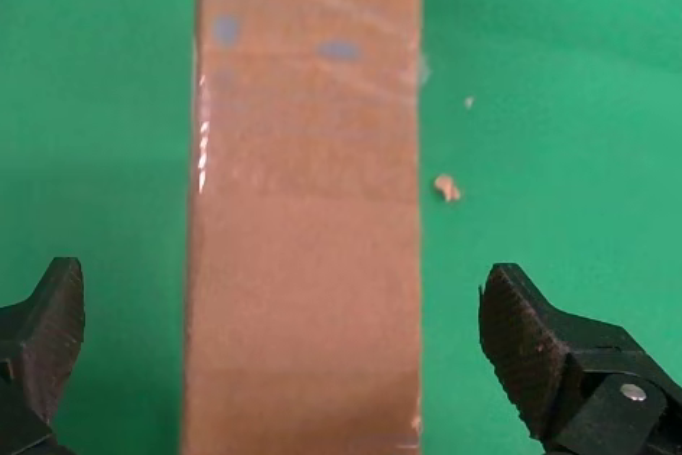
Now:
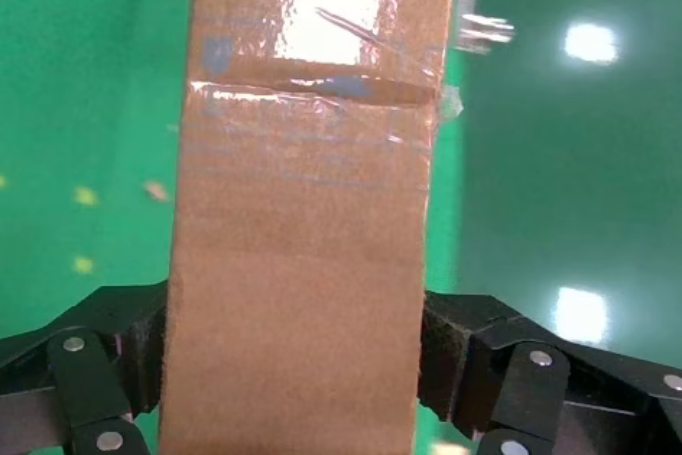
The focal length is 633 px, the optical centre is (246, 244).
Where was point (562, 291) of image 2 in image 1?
out of view
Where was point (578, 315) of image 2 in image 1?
out of view
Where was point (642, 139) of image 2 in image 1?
out of view
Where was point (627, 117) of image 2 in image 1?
out of view
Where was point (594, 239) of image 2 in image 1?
out of view
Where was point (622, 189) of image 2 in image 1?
out of view
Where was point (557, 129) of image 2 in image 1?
out of view
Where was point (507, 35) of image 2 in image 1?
out of view
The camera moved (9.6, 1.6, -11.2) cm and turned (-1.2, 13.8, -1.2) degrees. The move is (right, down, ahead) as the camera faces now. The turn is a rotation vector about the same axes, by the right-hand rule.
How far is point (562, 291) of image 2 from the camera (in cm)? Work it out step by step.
Same point in image 1: out of view, so can't triangulate
Depth by eye ≈ 59.3 cm
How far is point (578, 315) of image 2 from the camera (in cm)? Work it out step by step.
Same point in image 1: out of view, so can't triangulate
Depth by eye ≈ 59.4 cm
